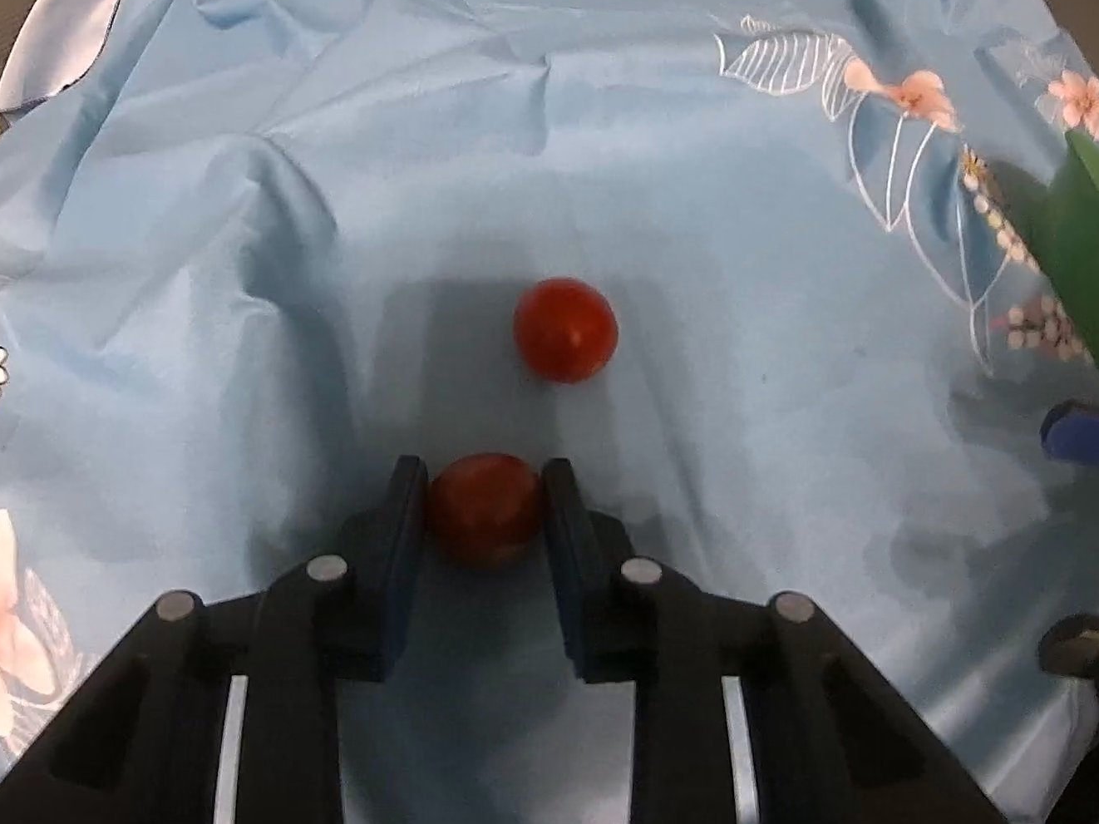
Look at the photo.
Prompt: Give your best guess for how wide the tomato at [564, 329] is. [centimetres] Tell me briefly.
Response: It measures about 2.6 cm.

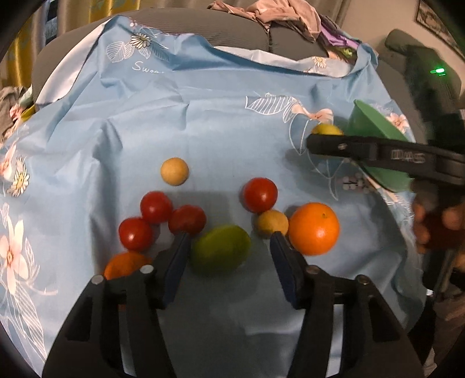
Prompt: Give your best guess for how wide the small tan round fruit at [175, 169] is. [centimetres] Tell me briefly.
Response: It measures about 2.5 cm.

